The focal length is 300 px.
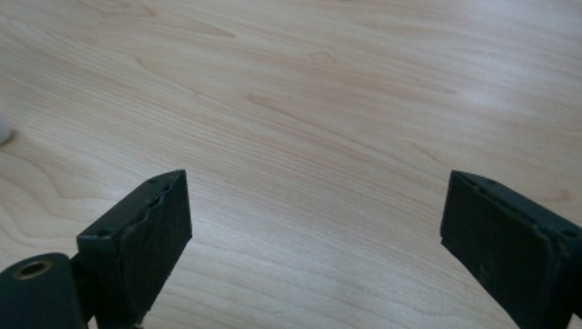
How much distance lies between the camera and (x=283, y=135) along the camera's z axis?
7.72 inches

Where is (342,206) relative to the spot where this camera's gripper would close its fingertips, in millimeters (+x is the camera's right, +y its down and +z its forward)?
(22, 16, 62)

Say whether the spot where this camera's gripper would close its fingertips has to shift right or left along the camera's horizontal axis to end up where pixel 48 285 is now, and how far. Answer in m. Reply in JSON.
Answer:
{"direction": "left", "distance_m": 0.054}

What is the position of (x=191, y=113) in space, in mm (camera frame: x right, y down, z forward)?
(-66, -35, 201)

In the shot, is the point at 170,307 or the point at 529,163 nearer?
the point at 170,307

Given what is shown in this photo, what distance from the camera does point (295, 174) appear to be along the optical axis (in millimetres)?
183

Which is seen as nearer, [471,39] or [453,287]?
[453,287]

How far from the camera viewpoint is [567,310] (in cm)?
6.0

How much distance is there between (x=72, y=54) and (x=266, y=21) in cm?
15.1

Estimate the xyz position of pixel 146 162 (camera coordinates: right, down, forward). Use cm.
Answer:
(-8.8, -0.2, 18.2)

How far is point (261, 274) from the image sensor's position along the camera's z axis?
0.510ft

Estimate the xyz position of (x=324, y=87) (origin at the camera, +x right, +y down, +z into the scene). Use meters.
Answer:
(0.026, -0.057, 0.217)

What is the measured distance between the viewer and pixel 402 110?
0.691 feet

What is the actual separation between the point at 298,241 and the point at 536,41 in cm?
27.0

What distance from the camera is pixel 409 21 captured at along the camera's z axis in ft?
0.84

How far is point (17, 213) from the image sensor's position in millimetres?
165

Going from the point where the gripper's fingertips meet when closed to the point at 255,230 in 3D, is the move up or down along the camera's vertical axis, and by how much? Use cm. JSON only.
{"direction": "down", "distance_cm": 2.8}

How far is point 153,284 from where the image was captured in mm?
72

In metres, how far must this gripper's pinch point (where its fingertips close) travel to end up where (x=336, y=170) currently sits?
0.08

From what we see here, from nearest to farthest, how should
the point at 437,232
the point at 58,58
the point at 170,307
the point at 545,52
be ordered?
1. the point at 170,307
2. the point at 437,232
3. the point at 58,58
4. the point at 545,52

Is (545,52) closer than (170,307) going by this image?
No

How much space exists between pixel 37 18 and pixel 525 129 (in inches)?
15.00

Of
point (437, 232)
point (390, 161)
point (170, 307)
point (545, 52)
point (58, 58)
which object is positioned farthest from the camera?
point (545, 52)

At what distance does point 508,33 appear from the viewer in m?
0.26

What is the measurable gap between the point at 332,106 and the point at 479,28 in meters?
0.16

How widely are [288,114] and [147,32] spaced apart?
0.14 m
